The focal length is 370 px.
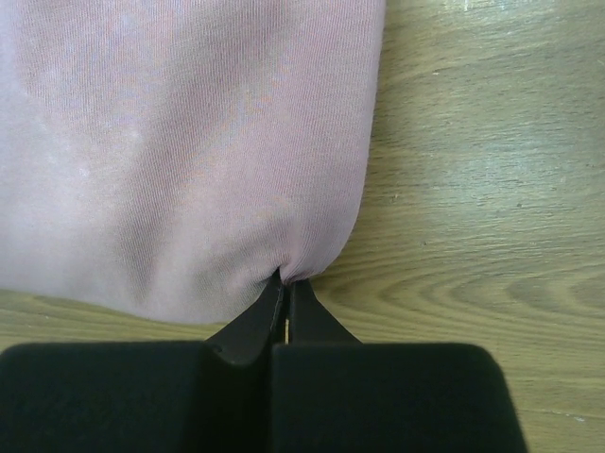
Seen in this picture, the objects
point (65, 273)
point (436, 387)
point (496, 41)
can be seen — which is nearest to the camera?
point (436, 387)

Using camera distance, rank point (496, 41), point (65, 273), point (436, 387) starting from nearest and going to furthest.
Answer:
point (436, 387), point (496, 41), point (65, 273)

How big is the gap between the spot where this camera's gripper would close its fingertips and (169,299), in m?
0.050

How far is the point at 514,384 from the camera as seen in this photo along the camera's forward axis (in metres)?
0.156

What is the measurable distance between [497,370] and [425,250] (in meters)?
0.107

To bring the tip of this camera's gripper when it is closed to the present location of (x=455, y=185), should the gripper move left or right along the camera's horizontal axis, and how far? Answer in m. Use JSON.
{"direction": "right", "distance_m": 0.056}

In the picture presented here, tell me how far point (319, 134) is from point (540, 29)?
68 millimetres

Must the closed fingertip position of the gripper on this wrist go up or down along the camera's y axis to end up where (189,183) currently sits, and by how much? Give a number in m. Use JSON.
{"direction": "up", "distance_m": 0.036}

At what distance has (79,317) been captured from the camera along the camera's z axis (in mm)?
186

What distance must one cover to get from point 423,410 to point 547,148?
0.114 metres

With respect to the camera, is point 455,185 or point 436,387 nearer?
point 436,387

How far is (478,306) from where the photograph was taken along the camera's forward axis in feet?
0.468

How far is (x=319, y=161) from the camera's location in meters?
0.119

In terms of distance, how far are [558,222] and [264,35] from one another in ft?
0.369

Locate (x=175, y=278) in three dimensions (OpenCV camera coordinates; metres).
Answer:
(-0.051, 0.020, 0.145)

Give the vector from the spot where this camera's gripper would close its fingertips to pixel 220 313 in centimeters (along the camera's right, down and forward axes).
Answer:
(-2.8, 1.5, 0.1)

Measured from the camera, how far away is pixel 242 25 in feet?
0.352

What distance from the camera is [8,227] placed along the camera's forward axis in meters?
0.148

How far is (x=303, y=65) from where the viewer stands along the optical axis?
11.1 cm

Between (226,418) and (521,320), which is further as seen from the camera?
(521,320)

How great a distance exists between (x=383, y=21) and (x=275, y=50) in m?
0.032

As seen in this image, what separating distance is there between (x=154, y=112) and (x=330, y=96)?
2.28 inches

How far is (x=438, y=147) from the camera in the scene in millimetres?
120

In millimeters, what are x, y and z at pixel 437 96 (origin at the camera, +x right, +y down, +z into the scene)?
(41, -41, 114)

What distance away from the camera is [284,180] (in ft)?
0.402

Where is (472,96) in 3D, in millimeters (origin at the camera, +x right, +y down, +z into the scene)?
(51, -40, 112)

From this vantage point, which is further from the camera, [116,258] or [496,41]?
[116,258]
